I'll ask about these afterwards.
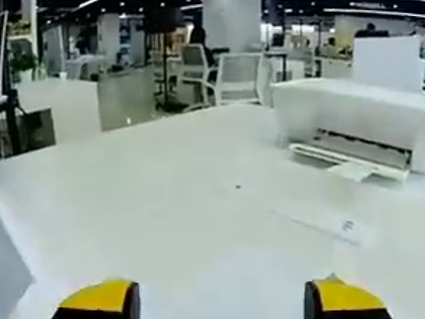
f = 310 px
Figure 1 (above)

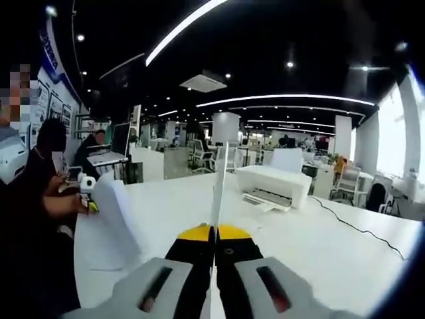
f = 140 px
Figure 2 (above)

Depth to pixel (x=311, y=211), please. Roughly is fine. approximately 0.57 metres
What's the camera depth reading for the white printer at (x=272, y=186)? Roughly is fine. approximately 0.70 metres
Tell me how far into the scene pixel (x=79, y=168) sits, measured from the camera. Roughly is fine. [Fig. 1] approximately 0.61 metres
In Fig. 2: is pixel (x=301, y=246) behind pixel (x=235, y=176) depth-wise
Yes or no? no
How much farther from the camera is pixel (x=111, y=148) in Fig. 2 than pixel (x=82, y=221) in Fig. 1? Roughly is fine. 0.53 metres
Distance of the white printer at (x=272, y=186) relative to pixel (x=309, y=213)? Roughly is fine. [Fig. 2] approximately 0.26 metres
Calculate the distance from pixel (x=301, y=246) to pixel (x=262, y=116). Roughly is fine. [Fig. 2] approximately 5.73 metres
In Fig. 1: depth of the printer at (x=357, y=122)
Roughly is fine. approximately 0.62 metres
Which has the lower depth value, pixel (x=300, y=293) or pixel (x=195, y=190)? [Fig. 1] pixel (x=300, y=293)
